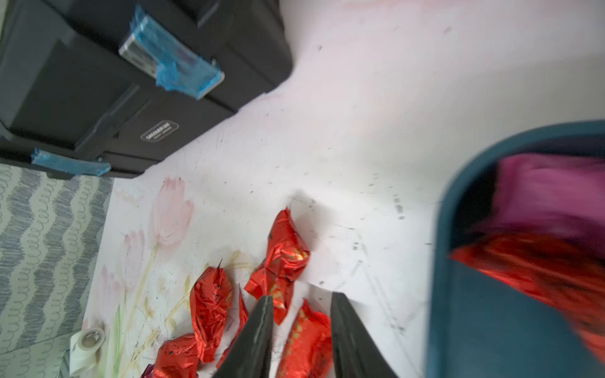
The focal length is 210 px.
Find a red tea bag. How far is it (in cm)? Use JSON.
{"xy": [211, 295], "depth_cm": 23.5}
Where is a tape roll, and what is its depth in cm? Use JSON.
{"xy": [87, 340], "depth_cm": 38.2}
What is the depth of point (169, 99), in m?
0.23
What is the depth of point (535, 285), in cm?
11.5
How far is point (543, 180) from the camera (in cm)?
10.4
